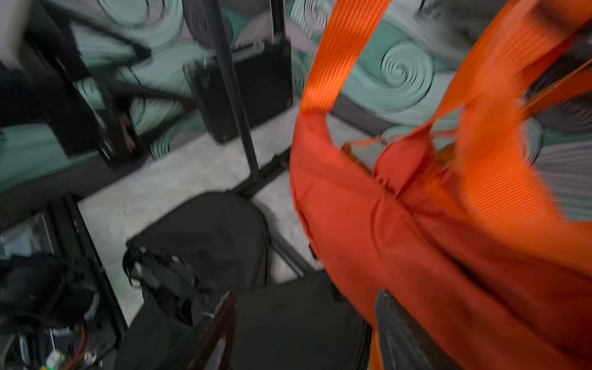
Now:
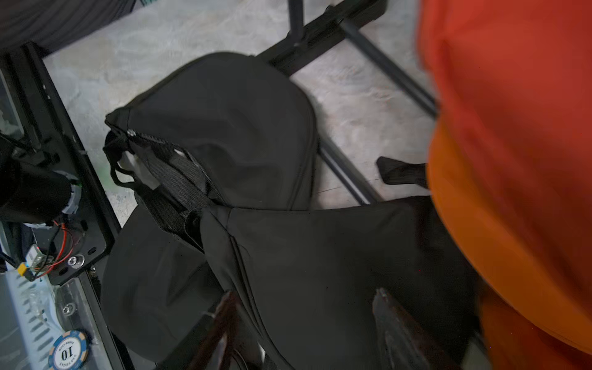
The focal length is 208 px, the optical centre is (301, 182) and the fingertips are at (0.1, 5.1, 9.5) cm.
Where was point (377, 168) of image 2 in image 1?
[310, 250]
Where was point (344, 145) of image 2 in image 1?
[289, 238]
